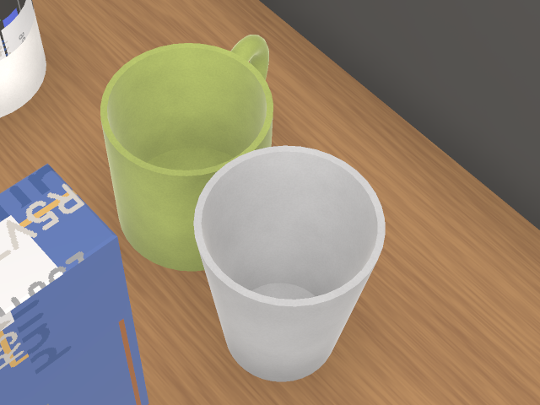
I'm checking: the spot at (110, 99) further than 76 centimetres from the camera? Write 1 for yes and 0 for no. 0
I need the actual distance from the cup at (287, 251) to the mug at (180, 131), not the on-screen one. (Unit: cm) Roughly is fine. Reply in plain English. The direct distance between the cup at (287, 251) and the mug at (180, 131) works out to 10 centimetres.
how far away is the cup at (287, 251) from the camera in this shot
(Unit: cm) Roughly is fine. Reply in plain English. The depth of the cup at (287, 251) is 44 centimetres.
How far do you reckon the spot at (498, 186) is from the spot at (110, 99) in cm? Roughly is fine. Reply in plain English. Straight-line distance, the spot at (498, 186) to the spot at (110, 99): 20 centimetres.
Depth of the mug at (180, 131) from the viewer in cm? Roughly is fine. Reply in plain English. The distance between the camera and the mug at (180, 131) comes out to 49 centimetres.
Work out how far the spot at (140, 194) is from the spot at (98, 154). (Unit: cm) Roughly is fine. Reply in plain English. The 3D distance between the spot at (140, 194) and the spot at (98, 154) comes to 9 centimetres.
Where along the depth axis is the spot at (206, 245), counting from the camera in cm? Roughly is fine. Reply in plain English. The range from the camera to the spot at (206, 245) is 38 centimetres.
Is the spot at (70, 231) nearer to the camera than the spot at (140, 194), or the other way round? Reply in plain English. Of the spot at (140, 194) and the spot at (70, 231), the one in front from the camera's view is the spot at (70, 231).
